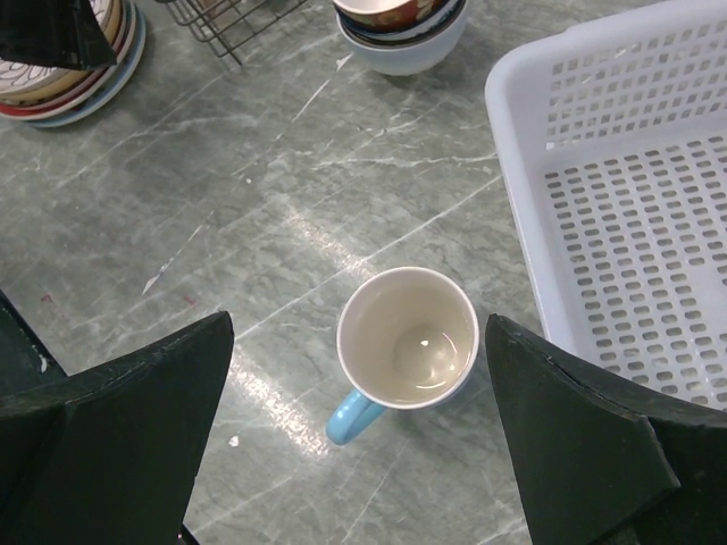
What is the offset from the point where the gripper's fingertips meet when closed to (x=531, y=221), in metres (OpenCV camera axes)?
(0.098, -0.047, 0.110)

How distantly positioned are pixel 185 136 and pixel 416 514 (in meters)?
0.434

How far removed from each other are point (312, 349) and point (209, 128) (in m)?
0.276

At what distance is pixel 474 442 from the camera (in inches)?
12.77

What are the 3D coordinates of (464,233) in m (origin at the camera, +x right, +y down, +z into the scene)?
(0.078, -0.031, 0.378)

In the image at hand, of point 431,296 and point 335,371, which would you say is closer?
point 431,296

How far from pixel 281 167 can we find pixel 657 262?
0.338 metres

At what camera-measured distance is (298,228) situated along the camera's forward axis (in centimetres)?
41.6

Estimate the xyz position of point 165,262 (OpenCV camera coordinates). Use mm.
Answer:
(-204, -7, 438)

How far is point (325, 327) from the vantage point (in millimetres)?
379

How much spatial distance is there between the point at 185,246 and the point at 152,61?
0.266m

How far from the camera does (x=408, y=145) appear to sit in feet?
1.374

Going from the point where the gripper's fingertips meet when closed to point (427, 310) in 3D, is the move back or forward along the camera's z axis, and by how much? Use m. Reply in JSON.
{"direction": "forward", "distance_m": 0.164}

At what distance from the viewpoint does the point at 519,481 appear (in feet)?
0.380

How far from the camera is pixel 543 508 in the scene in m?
0.099

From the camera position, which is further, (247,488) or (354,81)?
(354,81)

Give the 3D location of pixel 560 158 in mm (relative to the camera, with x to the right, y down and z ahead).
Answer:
(156, -93, 369)

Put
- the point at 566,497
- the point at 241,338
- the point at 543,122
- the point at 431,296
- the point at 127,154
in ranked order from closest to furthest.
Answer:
the point at 566,497 < the point at 431,296 < the point at 543,122 < the point at 241,338 < the point at 127,154

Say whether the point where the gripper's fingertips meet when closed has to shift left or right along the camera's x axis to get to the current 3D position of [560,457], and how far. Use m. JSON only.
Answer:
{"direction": "right", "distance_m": 0.043}

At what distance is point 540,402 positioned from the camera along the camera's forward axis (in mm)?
101

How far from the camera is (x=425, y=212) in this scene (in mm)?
392

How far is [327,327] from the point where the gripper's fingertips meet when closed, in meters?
0.234

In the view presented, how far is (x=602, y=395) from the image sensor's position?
0.262 feet

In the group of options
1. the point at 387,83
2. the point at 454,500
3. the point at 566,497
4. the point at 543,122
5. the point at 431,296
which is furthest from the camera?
the point at 387,83

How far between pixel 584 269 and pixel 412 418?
17.4cm

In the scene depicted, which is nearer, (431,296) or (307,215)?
(431,296)

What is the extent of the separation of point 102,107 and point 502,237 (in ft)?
1.620
